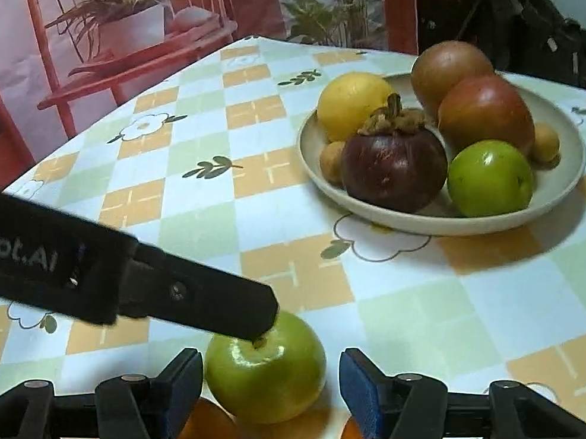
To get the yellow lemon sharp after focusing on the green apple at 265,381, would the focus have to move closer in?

no

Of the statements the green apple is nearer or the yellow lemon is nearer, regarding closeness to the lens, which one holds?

the green apple is nearer

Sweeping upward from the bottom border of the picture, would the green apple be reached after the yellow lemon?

no

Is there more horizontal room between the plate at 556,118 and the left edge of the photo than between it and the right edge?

yes

